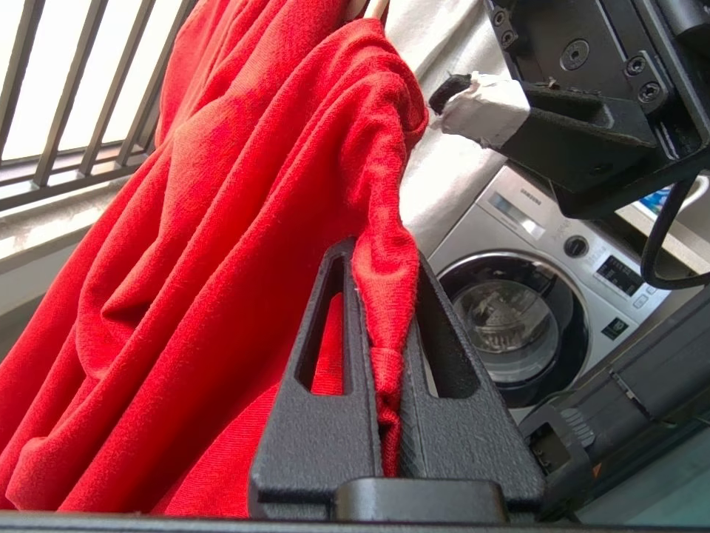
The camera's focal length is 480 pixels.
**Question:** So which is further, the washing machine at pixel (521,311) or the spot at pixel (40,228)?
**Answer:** The washing machine at pixel (521,311).

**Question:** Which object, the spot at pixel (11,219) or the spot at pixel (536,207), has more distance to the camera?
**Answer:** The spot at pixel (536,207).

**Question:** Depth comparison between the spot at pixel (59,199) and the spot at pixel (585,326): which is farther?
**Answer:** The spot at pixel (585,326).

